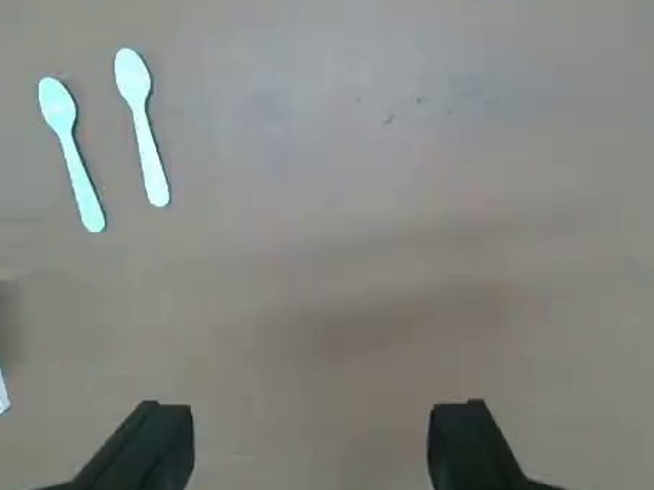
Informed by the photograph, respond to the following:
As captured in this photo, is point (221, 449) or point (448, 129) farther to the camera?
point (221, 449)

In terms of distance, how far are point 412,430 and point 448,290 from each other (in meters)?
0.165

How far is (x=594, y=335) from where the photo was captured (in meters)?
0.585

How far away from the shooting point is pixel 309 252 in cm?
58.3

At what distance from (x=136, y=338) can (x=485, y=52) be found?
0.471m

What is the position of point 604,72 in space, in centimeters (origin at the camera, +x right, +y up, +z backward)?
(27.7, 17.2, -53.7)

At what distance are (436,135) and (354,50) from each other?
0.117 metres

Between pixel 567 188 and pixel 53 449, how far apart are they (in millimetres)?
631

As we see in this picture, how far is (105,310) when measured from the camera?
0.605 metres

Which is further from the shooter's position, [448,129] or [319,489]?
[319,489]

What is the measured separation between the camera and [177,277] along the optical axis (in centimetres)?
59.5

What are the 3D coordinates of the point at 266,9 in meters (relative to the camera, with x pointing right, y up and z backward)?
(-0.059, 0.231, -0.542)

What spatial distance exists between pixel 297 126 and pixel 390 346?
0.825 ft

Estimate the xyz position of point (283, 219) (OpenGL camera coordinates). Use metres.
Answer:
(-0.045, 0.026, -0.578)

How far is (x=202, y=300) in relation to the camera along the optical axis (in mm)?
598

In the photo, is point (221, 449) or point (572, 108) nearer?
point (572, 108)

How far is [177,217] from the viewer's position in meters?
0.583

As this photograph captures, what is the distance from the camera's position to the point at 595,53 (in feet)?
1.752

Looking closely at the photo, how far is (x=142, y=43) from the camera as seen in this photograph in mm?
553

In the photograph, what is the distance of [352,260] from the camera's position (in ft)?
1.912

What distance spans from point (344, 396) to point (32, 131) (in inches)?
16.88
